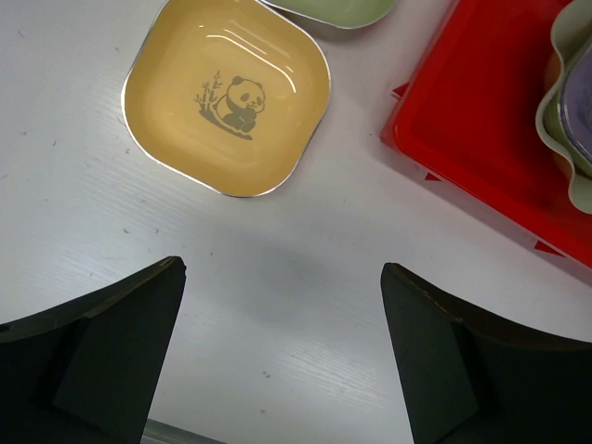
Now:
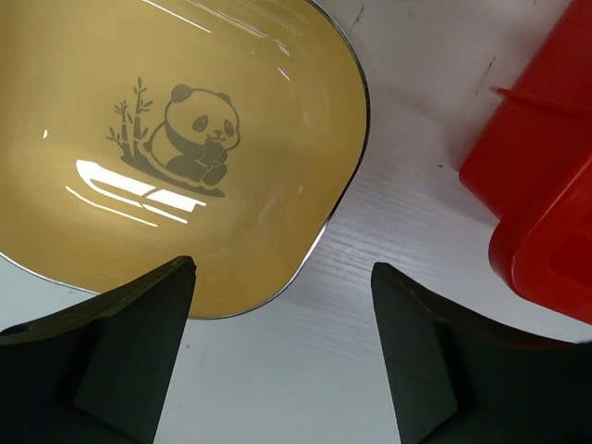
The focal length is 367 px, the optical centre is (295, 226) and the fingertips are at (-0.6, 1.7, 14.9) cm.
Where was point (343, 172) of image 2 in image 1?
[317, 119]
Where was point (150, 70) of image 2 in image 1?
[224, 67]
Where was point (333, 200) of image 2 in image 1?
[308, 135]
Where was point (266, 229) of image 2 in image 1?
[273, 158]
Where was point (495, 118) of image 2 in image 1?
[394, 107]
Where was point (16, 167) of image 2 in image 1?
[147, 104]
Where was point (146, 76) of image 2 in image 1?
[221, 70]
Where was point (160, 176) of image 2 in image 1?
[218, 124]
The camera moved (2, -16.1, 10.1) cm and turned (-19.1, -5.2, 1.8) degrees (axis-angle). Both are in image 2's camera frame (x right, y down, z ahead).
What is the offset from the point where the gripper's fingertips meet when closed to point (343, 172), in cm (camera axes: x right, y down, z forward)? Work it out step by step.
Same point in image 1: (317, 119)
Lens distortion: small
Corrected for the turn = (317, 119) rotated by (19.1, 5.2, -1.8) degrees = (352, -38)
Shift in y = -38 - 172 = -210 px
Pixels from centre = -38 - 226 = -264 px
Depth = (focal length * move down - pixels from centre * move ahead) / shift = (367 * (-16.1) - (-264) * 10.1) / (-210) = (-5908.7 - (-2666.4)) / (-210) = -3242.3 / (-210) = 15.4 cm
Right of the camera = (x - centre x) * depth / focal length = (343 - 295) * 15.4 / 367 = 2.0 cm
Down from the camera = (y - centre y) * depth / focal length = (172 - 226) * 15.4 / 367 = -2.3 cm
Offset = (right, down, depth) - fingertips = (2.0, -2.3, 15.4) - (-0.6, 1.7, 14.9) = (2.6, -4.0, 0.5) cm
Between the fingers? no
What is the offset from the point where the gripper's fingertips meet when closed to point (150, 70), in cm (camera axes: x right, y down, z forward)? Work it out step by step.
Same point in image 1: (224, 67)
Lens distortion: small
Corrected for the turn = (224, 67) rotated by (19.1, 5.2, -1.8) degrees = (237, -103)
Shift in y = -103 - 70 = -173 px
Pixels from centre = -103 - 226 = -329 px
Depth = (focal length * move down - pixels from centre * move ahead) / shift = (367 * (-16.1) - (-329) * 10.1) / (-173) = (-5908.7 - (-3322.9)) / (-173) = -2585.8 / (-173) = 14.9 cm
Right of the camera = (x - centre x) * depth / focal length = (150 - 295) * 14.9 / 367 = -5.9 cm
Down from the camera = (y - centre y) * depth / focal length = (70 - 226) * 14.9 / 367 = -6.3 cm
Offset = (right, down, depth) - fingertips = (-5.9, -6.3, 14.9) - (-0.6, 1.7, 14.9) = (-5.3, -8.0, 0.0) cm
Between the fingers? no
